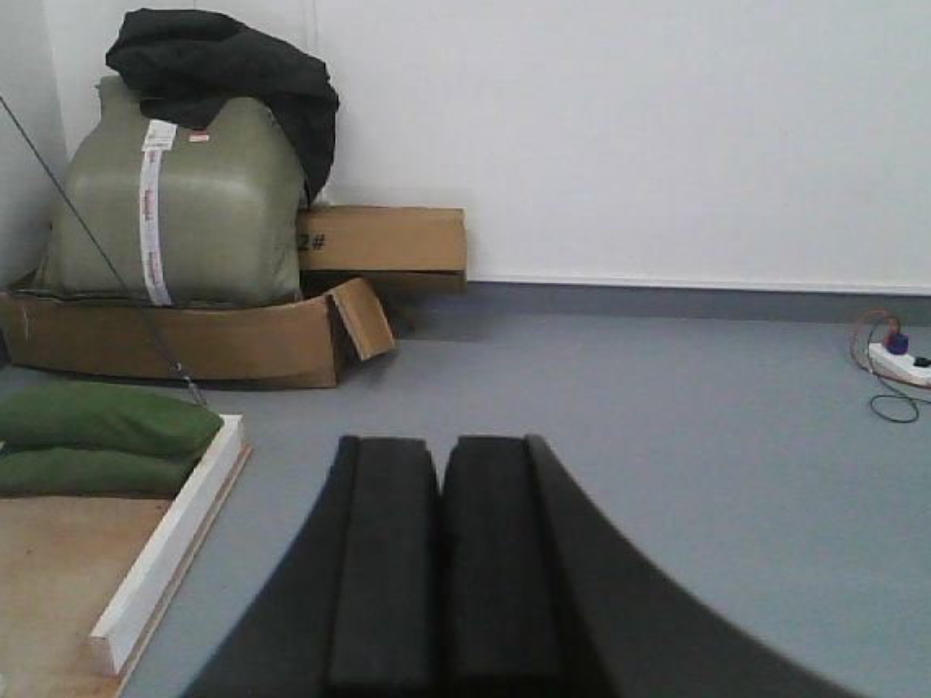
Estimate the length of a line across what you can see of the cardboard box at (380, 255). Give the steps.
Real size ≈ 23.7 cm
Edges: (380, 289), (382, 207)
Size in the image = √((382 - 380)² + (289 - 207)²) = 82 px
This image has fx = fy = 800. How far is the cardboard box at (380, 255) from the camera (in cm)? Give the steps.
Depth = focal length × real size / size in the image = 800 × 23.7 / 82 = 231.2 cm
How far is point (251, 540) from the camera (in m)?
1.483
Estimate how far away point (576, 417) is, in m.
1.902
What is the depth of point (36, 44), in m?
2.262
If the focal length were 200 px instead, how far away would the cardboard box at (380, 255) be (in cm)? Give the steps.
Depth = focal length × real size / size in the image = 200 × 23.7 / 82 = 57.8 cm
